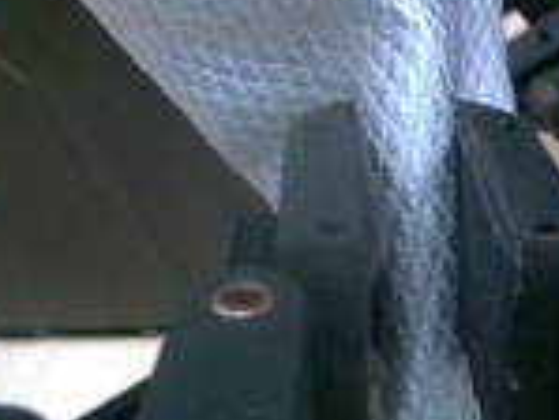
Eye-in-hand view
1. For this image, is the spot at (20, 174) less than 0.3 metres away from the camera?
Yes.
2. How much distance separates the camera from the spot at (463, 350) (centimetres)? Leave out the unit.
9.2
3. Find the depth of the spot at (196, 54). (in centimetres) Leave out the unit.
10.0
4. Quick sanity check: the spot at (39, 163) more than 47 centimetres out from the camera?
No.
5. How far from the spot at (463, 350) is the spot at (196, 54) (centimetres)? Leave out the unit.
4.7
